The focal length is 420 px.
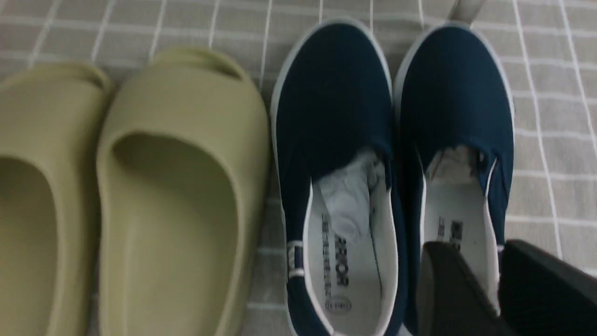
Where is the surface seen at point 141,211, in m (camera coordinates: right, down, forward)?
(-0.115, 0.025, 0.295)

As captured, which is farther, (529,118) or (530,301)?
(529,118)

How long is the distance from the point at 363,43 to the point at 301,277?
180 mm

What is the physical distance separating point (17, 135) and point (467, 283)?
27.4cm

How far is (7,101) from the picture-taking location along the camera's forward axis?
29.2cm

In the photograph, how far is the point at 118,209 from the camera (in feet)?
0.90

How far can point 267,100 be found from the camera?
0.36 m

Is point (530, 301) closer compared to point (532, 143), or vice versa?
point (530, 301)

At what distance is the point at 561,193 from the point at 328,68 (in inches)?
8.43

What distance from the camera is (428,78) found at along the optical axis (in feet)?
0.96

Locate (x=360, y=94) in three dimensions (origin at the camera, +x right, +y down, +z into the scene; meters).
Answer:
(0.035, -0.054, 0.279)

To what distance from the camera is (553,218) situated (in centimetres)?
33.2

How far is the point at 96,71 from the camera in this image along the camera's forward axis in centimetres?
33.8

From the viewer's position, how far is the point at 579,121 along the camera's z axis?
36.9 centimetres

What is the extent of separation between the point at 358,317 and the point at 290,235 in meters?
0.06

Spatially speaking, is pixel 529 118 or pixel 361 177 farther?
pixel 529 118

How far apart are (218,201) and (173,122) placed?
0.07 m

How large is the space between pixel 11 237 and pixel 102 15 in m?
0.22

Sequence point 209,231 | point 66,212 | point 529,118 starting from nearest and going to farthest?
point 66,212
point 209,231
point 529,118

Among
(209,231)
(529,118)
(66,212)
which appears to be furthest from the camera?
(529,118)

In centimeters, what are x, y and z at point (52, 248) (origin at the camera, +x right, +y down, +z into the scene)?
(-17.5, 5.0, 29.3)

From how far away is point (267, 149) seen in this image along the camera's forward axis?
32.1cm

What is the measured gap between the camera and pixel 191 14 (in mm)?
402
